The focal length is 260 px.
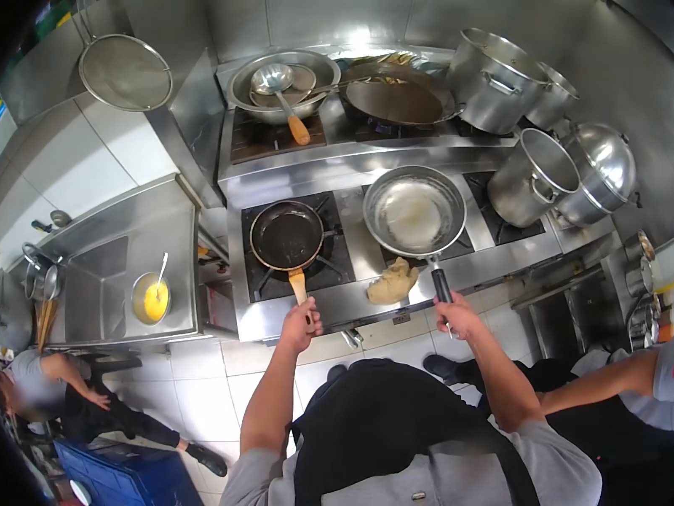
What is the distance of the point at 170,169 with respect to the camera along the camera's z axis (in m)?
0.576

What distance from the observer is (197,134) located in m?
0.610

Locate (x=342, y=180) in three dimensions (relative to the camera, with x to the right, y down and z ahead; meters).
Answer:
(0.019, -0.249, 0.870)

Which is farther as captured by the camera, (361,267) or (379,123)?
(379,123)

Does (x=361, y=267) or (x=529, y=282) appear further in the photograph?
(x=529, y=282)

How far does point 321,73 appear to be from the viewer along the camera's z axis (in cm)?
71.0

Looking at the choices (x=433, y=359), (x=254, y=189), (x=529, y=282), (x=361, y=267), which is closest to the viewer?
(x=361, y=267)

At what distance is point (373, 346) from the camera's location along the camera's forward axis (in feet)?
4.677

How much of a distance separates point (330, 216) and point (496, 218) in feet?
2.000

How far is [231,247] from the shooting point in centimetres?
76.4

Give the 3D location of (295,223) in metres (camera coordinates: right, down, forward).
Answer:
(-0.235, -0.164, 1.434)

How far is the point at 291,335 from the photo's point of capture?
0.555m

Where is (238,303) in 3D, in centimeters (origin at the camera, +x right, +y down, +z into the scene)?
(-28.7, 14.6, 70.5)

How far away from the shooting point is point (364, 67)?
801 millimetres

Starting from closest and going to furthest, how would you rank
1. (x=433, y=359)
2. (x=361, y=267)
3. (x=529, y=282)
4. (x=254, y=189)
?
(x=361, y=267), (x=254, y=189), (x=433, y=359), (x=529, y=282)

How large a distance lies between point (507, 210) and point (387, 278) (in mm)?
523

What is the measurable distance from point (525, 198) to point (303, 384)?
137.2 cm

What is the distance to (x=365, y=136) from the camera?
2.701 feet

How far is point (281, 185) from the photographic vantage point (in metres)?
0.896

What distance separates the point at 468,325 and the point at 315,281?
1.364ft

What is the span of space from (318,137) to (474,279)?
2.780 ft

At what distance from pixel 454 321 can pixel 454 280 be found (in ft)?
1.884

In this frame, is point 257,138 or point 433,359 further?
point 433,359
